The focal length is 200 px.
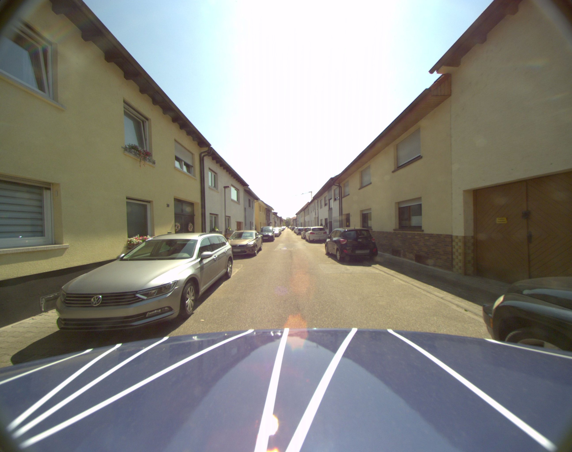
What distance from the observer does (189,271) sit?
3977mm

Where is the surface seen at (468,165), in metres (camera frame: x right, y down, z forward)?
(5.02, -1.72, 5.57)

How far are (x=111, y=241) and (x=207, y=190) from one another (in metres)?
7.03

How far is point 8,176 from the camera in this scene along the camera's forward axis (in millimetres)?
3400

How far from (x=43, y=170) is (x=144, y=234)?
10.5ft

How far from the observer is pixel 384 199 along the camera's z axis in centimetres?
1042

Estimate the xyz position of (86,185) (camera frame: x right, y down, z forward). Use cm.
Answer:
(-472, -100, 472)

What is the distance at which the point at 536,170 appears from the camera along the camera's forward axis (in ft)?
13.3

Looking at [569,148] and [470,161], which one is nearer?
[569,148]

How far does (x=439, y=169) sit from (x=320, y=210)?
2317 centimetres

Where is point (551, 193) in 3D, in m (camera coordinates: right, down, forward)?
(5.34, -0.70, 4.06)

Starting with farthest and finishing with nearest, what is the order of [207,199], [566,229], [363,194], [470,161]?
[363,194]
[207,199]
[470,161]
[566,229]

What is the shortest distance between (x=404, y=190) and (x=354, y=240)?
3.00m

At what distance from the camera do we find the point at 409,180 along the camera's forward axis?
27.1 feet

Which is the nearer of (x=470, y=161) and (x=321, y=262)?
(x=470, y=161)

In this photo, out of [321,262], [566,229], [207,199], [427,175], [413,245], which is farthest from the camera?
[207,199]

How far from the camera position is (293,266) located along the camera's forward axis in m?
8.29

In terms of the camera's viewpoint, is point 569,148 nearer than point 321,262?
Yes

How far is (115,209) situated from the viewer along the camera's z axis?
5.52m

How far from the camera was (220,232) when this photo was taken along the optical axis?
13.8 metres

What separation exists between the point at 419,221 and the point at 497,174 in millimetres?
3520

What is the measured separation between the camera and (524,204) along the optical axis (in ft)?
14.8

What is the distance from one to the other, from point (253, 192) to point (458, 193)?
21.2 metres
